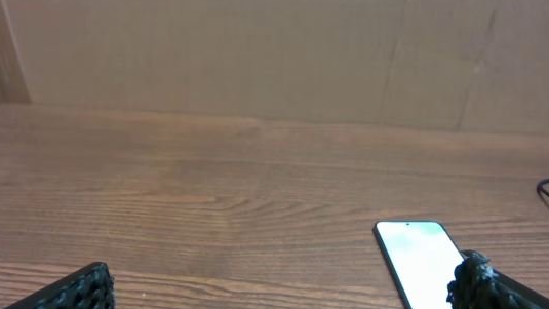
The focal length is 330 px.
**Okay, the point at (70, 134) versus the point at (365, 194): which one's closer to the camera?
A. the point at (365, 194) B. the point at (70, 134)**
A.

**Okay, the point at (308, 267) versus the point at (1, 13): which one's closer to the camera?
A. the point at (308, 267) B. the point at (1, 13)**
A.

**The point at (230, 273) is how far from the camera?
A. 303 mm B. 614 mm C. 1242 mm D. 2512 mm**
A.

**Along the viewing direction, how far away is the point at (33, 230)?
A. 699 mm B. 167 mm C. 341 mm**
C.

**What's the camera's distance to the point at (187, 266)?
A. 185 mm B. 516 mm C. 309 mm D. 111 mm**
C.

